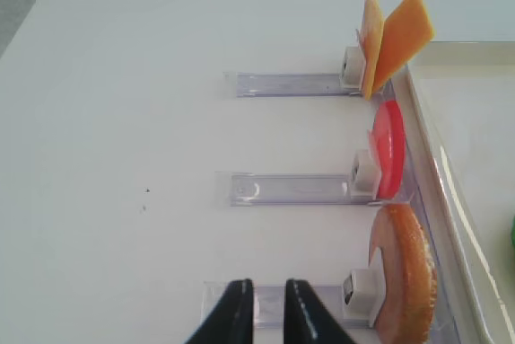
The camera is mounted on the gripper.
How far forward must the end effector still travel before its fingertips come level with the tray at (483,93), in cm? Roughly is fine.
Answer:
~33 cm
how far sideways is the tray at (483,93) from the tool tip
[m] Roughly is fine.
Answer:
right by 0.21 m
